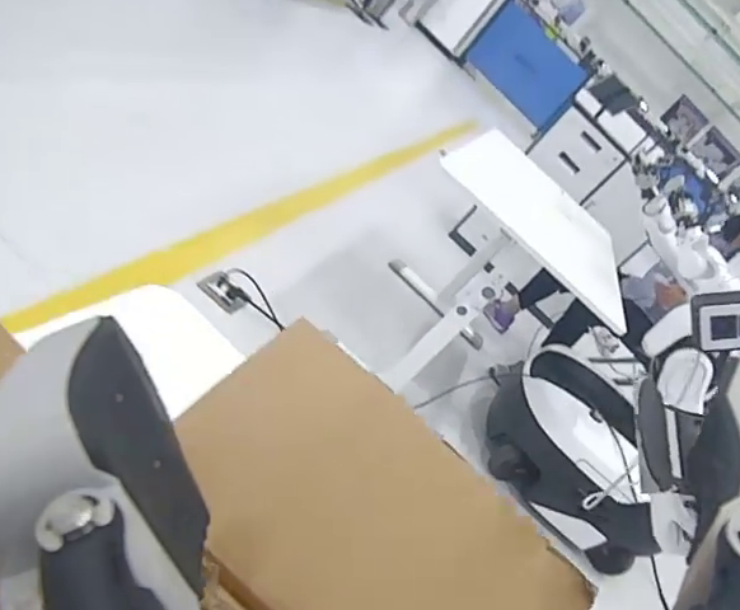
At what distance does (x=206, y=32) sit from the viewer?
299.6cm

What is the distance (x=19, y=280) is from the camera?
1.313 meters

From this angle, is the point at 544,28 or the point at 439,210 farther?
the point at 544,28

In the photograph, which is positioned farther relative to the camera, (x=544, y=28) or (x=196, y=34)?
(x=544, y=28)

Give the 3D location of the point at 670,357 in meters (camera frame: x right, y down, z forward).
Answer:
(0.874, 0.152, 1.687)

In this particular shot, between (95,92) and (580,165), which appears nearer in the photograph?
(95,92)

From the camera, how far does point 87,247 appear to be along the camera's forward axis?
1504 mm

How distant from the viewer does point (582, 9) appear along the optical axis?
305.27 inches

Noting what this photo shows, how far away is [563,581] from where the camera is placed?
0.338 metres

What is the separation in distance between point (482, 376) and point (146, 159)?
1.357 meters

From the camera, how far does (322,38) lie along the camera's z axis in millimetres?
4304

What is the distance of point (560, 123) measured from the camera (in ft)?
8.956

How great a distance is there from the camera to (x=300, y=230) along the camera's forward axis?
2.231 m

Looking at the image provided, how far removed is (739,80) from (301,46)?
21.055 ft

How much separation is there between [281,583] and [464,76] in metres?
7.251

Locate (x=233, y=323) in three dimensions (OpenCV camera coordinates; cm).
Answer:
(-35.6, 4.9, 163.0)

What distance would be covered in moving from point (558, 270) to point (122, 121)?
144.7cm

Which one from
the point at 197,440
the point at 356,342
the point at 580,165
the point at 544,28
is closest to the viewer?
the point at 197,440

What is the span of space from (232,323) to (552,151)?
1.824 meters

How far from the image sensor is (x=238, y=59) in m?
3.023

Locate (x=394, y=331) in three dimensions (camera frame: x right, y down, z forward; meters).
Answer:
(0.092, 0.092, 2.145)

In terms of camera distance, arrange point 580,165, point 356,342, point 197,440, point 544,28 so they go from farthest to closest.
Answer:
point 544,28
point 580,165
point 356,342
point 197,440

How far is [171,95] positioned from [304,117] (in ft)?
2.804
